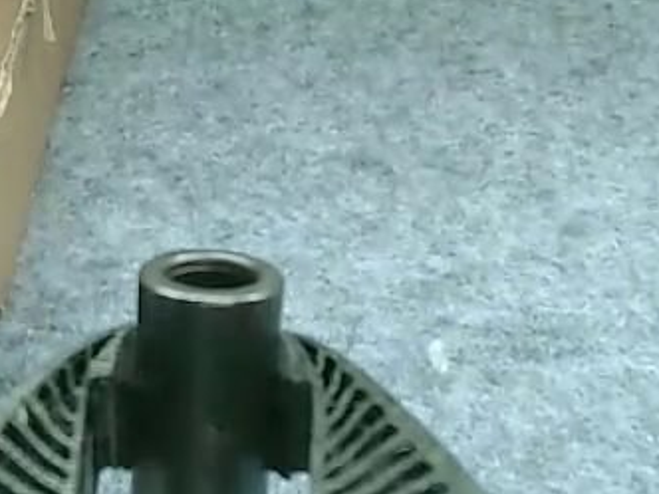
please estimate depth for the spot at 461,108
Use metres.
0.276

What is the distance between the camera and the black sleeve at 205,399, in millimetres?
110

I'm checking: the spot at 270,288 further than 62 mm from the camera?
Yes.

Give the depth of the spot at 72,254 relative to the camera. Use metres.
0.237

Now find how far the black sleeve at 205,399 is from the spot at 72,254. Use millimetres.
139

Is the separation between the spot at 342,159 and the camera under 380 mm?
Yes.

